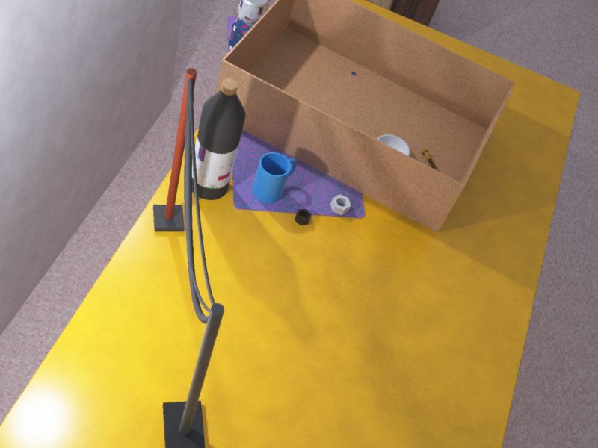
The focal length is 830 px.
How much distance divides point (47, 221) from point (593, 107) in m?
2.318

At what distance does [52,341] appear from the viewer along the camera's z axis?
7.653 feet

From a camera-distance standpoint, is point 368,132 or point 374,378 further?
point 368,132

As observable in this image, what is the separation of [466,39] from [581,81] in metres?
0.526

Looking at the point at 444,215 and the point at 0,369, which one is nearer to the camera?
the point at 444,215

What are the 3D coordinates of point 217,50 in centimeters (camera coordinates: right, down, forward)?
(-31.3, -66.5, 318.7)

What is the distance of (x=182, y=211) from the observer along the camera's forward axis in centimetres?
177.0

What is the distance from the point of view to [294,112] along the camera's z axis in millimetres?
1851

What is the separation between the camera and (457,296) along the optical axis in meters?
1.815

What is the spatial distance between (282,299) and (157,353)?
11.17 inches

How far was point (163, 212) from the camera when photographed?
175.8cm

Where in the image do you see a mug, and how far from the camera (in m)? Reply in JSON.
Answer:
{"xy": [270, 184], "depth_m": 1.797}

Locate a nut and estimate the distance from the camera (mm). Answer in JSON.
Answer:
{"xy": [338, 207], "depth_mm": 1861}

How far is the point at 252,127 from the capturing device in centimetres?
194.5

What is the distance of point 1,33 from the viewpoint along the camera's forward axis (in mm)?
1595

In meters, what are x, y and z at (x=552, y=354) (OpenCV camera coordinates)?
(0.815, 0.420, 2.682)

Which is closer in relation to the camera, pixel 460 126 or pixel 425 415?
pixel 425 415

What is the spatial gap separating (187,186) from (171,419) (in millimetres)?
419

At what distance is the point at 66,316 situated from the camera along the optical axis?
93.98 inches
